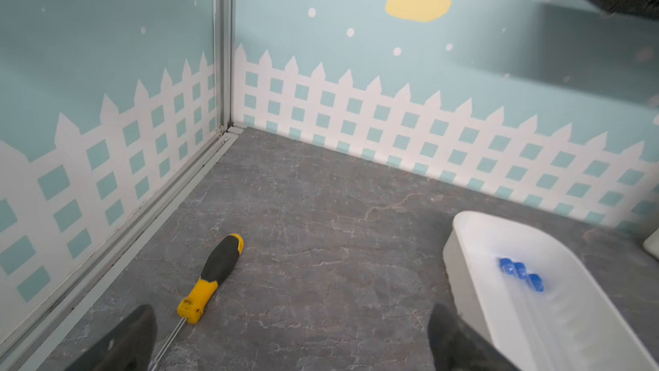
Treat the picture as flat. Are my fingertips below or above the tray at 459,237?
In the picture, the fingertips are below the tray at 459,237.
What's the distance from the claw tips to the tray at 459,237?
The tray at 459,237 lies roughly 0.353 meters from the fingertips.
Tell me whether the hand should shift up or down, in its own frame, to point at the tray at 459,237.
To aim directly at the tray at 459,237, the end effector must shift, in its own frame, down.
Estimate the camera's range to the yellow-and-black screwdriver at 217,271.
Relative to the camera, the yellow-and-black screwdriver at 217,271 sits at a depth of 0.319 meters.
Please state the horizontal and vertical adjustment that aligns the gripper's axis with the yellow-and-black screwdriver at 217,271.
In the end effector's frame, pointing the fingers straight at the yellow-and-black screwdriver at 217,271 calls for a shift of 0.084 meters left and 0.158 meters down.
